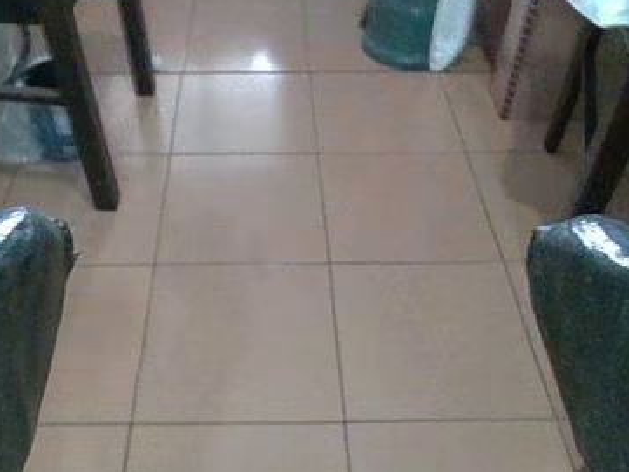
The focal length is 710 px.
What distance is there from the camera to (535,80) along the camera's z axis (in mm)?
1251

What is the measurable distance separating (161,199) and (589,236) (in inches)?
43.11

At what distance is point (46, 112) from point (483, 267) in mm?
740

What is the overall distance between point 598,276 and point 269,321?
916 millimetres

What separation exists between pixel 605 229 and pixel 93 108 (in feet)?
3.27

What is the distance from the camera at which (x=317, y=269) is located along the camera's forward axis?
1.05 meters

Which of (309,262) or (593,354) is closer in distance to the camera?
(593,354)

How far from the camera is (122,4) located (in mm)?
1205

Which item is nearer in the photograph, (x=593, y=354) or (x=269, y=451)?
(x=593, y=354)

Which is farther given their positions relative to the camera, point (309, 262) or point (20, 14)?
point (309, 262)

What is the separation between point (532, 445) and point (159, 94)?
2.963ft

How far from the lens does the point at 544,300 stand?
10.0cm

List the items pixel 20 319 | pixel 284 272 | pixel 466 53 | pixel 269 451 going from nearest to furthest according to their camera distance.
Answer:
pixel 20 319, pixel 269 451, pixel 284 272, pixel 466 53

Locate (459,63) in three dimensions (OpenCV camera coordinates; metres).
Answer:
(0.293, -0.351, 1.447)

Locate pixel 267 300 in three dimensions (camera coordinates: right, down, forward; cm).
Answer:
(-6.8, 9.3, 101.3)

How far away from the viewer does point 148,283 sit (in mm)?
1023

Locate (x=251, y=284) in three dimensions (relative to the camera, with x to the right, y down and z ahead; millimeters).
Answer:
(-93, 72, 1029)

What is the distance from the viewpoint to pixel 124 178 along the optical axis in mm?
1178

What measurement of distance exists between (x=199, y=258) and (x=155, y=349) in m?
0.17

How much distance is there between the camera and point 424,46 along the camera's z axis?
1407mm

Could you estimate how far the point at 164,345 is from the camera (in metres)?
0.95

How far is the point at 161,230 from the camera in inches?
43.23

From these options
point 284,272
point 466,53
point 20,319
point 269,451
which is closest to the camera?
point 20,319
